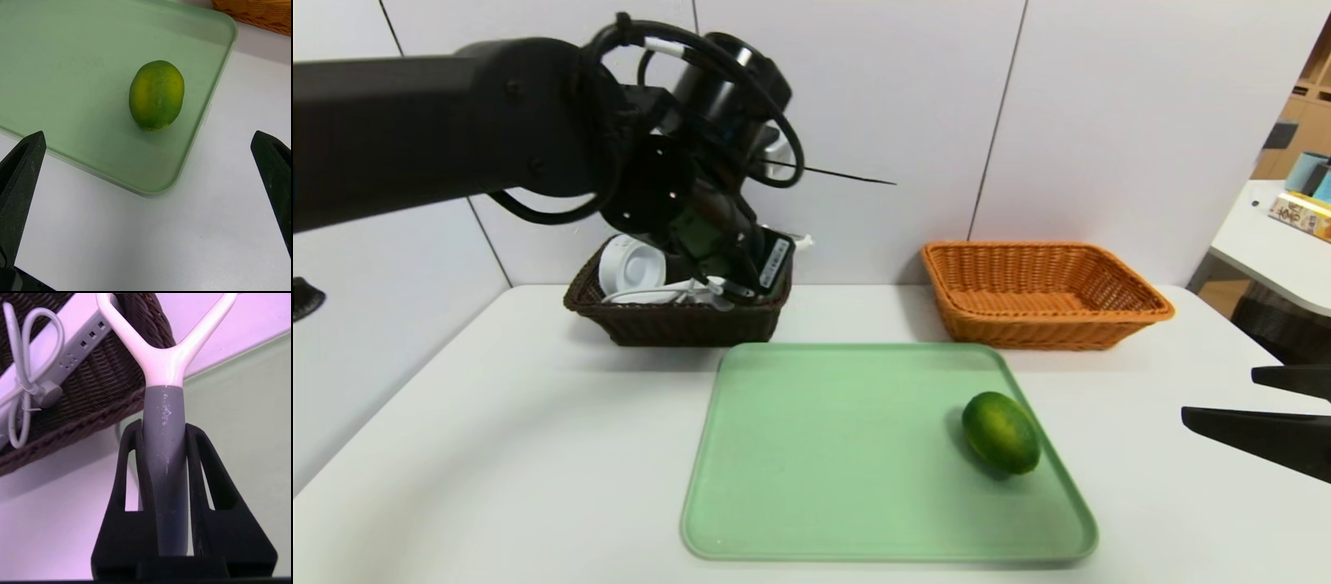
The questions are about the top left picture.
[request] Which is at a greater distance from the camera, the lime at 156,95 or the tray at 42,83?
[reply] tray
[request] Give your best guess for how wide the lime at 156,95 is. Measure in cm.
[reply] 6.1
